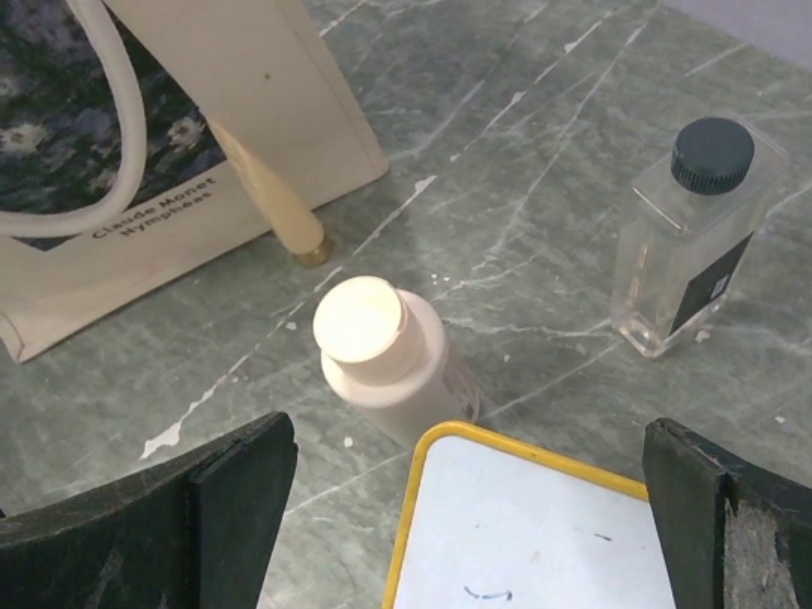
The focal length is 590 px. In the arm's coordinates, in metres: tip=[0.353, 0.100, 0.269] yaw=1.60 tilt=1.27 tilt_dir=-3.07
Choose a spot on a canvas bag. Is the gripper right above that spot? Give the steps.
Canvas bag: pixel (248, 66)
Where the gripper would land: (527, 499)
Offset right in the picture ≈ -0.185 m
Offset up in the picture ≈ 0.294 m
Picture right, in the arm's axes = (cos(yaw), sin(yaw)) = (cos(1.60), sin(1.60)) = (-0.029, 1.000)
Picture up, in the arm's axes = (-sin(yaw), cos(yaw)) = (-1.000, -0.029)
Move = offset right · picture right + offset up · picture up = -0.185 · (-0.029, 1.000) + 0.294 · (-1.000, -0.029) = (-0.289, -0.194) m
Target = tip + move = (0.353, 0.100) + (-0.289, -0.194) = (0.064, -0.094) m
Length of the move = √((-0.289)² + (-0.194)²) = 0.348 m
Lined up (within 0.02 m)? 0.348 ≥ 0.02, so no
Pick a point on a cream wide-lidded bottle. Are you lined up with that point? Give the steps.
Cream wide-lidded bottle: pixel (392, 363)
Where the gripper would land: (527, 499)
Offset right in the picture ≈ -0.064 m
Offset up in the picture ≈ 0.066 m
Picture right, in the arm's axes = (cos(yaw), sin(yaw)) = (cos(1.60), sin(1.60)) = (-0.029, 1.000)
Picture up, in the arm's axes = (-sin(yaw), cos(yaw)) = (-1.000, -0.029)
Move = offset right · picture right + offset up · picture up = -0.064 · (-0.029, 1.000) + 0.066 · (-1.000, -0.029) = (-0.064, -0.066) m
Target = tip + move = (0.353, 0.100) + (-0.064, -0.066) = (0.289, 0.034) m
Length of the move = √((-0.064)² + (-0.066)²) = 0.092 m
Lined up (within 0.02 m)? 0.092 ≥ 0.02, so no
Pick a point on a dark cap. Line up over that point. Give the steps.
Dark cap: pixel (712, 158)
Where the gripper would land: (527, 499)
Offset right in the picture ≈ 0.092 m
Offset up in the picture ≈ 0.143 m
Picture right, in the arm's axes = (cos(yaw), sin(yaw)) = (cos(1.60), sin(1.60)) = (-0.029, 1.000)
Picture up, in the arm's axes = (-sin(yaw), cos(yaw)) = (-1.000, -0.029)
Move = offset right · picture right + offset up · picture up = 0.092 · (-0.029, 1.000) + 0.143 · (-1.000, -0.029) = (-0.146, 0.088) m
Target = tip + move = (0.353, 0.100) + (-0.146, 0.088) = (0.207, 0.188) m
Length of the move = √((-0.146)² + 0.088²) = 0.170 m
Already lined up (within 0.02 m)? 0.170 ≥ 0.02, so no
